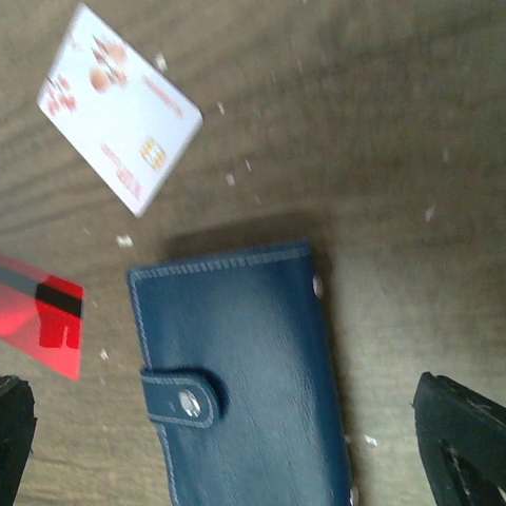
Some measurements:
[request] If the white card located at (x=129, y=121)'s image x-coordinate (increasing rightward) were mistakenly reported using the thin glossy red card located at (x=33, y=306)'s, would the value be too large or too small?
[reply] Too small.
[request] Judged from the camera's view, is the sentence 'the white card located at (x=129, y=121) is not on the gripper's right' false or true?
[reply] True.
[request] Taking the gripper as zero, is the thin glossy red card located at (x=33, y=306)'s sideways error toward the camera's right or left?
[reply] Left.
